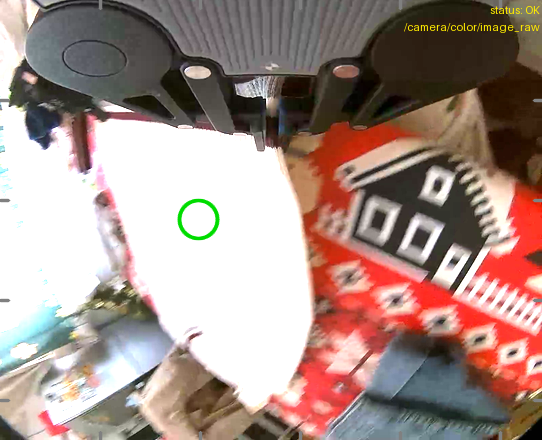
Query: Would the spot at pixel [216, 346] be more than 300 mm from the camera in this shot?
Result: Yes
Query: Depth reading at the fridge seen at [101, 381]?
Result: 1026 mm or so.
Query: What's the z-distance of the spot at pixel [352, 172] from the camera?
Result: Somewhere near 165 mm.
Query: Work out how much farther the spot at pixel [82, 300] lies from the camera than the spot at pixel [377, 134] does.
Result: About 1028 mm.
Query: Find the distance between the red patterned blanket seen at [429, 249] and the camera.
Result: About 144 mm.
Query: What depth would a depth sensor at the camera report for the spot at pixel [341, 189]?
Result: Maybe 174 mm.
